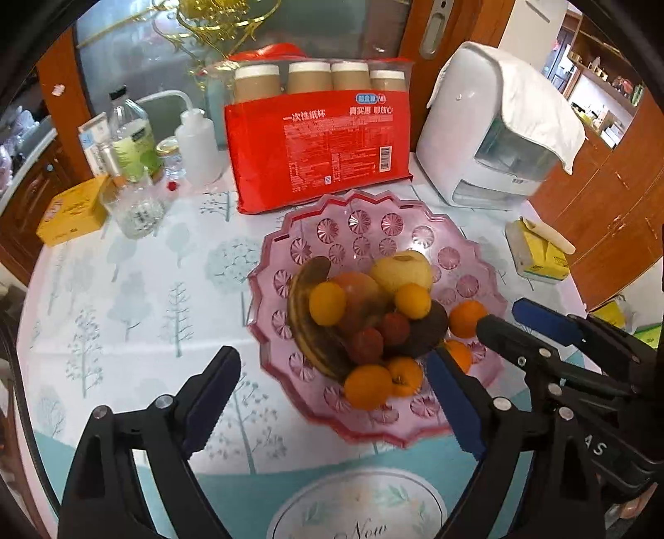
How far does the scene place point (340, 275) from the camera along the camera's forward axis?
0.25 metres

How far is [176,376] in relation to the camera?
228 millimetres

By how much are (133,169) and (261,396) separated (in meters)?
0.40

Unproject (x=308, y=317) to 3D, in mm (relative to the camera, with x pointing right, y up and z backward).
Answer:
(-19, -32, -218)

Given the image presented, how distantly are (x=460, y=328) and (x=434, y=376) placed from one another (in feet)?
0.53

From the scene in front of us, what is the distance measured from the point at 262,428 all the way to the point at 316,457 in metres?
0.06

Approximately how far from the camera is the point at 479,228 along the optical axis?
40.1cm

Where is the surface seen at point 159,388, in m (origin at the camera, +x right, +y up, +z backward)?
(-0.188, -0.118, -0.217)

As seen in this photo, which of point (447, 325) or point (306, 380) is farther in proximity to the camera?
point (447, 325)

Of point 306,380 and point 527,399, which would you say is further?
point 527,399

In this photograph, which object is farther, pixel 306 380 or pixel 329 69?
pixel 329 69

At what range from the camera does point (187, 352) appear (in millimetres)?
244

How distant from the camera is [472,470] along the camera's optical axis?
210 millimetres

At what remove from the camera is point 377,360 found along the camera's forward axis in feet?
0.69

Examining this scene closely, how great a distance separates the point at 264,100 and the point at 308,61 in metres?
0.09

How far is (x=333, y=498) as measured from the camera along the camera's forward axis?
190mm

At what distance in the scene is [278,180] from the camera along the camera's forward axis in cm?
30.2

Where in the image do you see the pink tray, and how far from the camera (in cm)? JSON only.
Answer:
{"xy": [418, 232], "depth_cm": 30.9}
